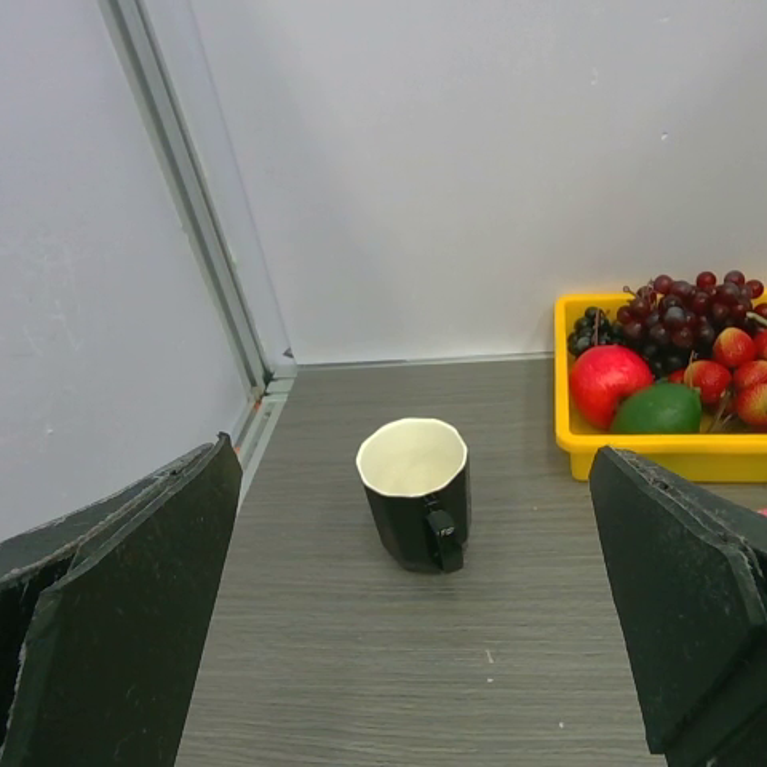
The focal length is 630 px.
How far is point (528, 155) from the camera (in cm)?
62.4
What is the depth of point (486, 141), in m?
0.619
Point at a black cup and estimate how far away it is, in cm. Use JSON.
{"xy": [411, 464], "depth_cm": 51.0}
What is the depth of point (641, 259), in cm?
67.8
